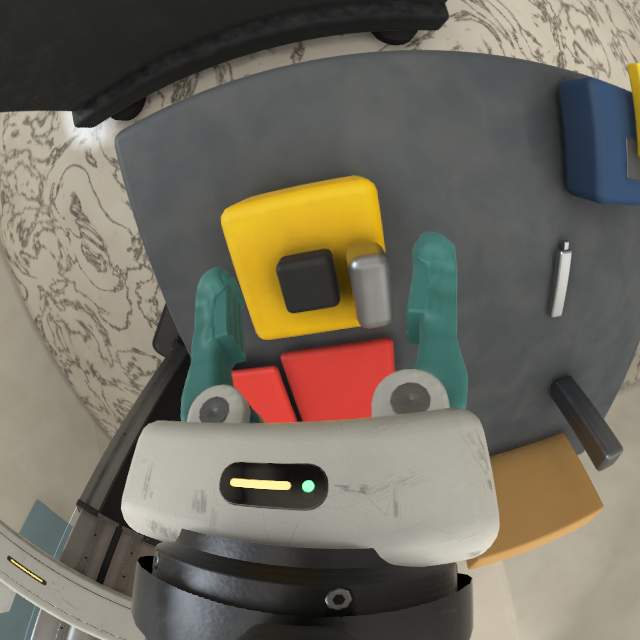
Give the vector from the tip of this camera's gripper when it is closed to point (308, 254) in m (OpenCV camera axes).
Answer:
(-0.007, -0.013, 0.031)

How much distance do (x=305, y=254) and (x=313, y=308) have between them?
0.03 m

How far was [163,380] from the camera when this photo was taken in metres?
0.81

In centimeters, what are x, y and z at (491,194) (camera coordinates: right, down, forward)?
(13.3, -9.7, 19.1)

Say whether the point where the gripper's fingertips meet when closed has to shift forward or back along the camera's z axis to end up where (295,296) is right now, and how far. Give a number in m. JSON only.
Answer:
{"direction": "forward", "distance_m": 0.034}

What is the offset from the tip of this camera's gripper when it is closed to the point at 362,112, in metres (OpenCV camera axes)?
(0.028, -0.121, 0.048)

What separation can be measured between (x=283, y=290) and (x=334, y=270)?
28 mm

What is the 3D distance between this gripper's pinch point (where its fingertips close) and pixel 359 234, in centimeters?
4.7

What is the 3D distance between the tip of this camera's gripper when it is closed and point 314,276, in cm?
2.8

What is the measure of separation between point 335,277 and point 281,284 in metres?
0.03

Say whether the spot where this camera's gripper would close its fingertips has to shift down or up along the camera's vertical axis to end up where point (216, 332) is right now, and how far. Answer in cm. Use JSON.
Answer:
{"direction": "down", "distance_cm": 2.5}

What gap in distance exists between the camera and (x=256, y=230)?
156 millimetres

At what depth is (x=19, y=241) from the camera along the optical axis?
1010 mm

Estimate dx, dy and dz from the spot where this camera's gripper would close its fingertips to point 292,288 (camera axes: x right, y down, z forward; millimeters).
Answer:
(-15, 5, 32)

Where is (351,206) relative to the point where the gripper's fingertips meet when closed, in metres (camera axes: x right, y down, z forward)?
(0.016, -0.038, 0.027)

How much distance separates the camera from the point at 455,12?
0.56 meters

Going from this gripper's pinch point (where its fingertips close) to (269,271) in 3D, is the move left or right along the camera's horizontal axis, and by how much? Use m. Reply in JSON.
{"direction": "left", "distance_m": 0.030}

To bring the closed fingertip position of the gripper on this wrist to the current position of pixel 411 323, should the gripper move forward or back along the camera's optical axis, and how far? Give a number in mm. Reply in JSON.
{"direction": "back", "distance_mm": 34}

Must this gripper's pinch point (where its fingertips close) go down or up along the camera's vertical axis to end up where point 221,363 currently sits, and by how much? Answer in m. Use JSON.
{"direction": "down", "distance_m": 0.035}

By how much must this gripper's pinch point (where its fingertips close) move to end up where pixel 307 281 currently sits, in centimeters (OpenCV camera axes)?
(-0.7, 0.2, 3.0)
